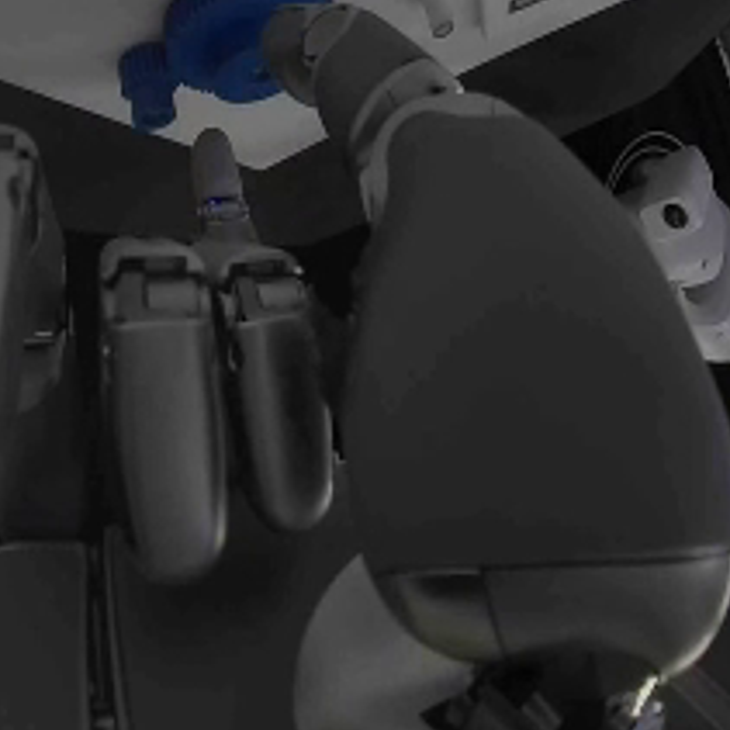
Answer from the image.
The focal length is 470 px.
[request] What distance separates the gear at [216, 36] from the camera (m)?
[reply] 0.121 m
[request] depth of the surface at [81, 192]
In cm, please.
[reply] 23.4 cm
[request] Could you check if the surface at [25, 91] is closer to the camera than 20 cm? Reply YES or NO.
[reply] YES
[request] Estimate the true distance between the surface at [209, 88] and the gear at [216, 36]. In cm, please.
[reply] 2.2 cm
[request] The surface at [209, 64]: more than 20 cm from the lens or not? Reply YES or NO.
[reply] NO
